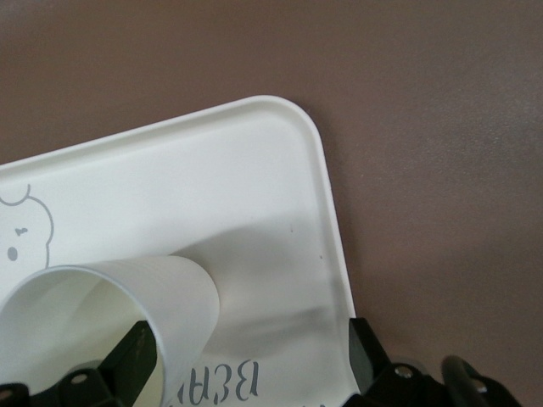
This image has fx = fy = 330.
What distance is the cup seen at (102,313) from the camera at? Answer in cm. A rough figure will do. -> 17 centimetres
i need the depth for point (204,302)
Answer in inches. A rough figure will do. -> 6 inches
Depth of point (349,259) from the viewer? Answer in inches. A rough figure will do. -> 7 inches
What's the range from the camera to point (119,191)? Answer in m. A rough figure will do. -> 0.19 metres
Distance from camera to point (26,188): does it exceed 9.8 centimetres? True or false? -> true
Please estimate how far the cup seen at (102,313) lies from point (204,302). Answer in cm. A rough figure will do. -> 5 centimetres
